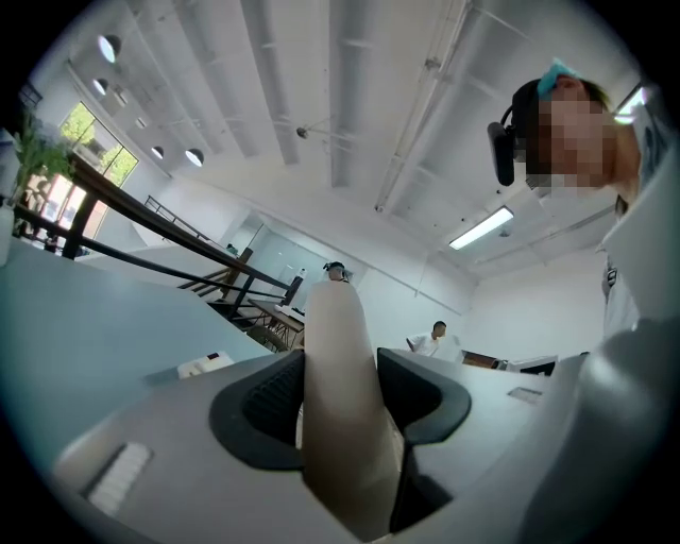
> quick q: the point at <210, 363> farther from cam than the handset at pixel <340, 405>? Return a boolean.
True
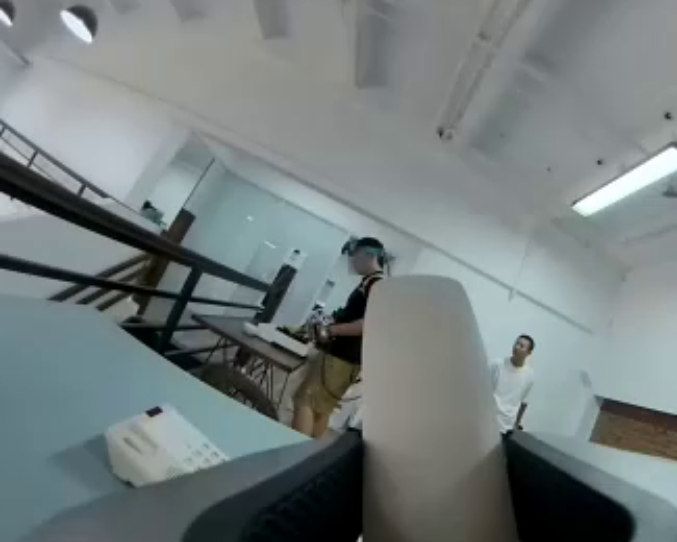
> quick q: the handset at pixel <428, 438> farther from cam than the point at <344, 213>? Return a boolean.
False
